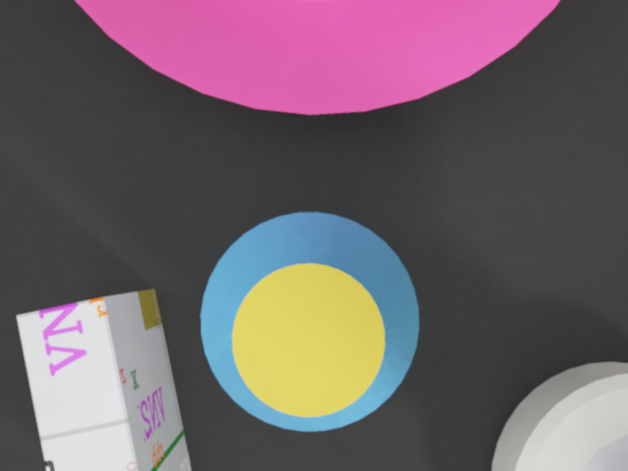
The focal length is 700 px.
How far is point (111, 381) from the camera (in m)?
0.211
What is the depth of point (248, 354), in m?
0.136
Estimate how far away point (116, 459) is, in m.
0.210
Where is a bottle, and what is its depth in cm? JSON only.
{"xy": [309, 321], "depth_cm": 13.7}
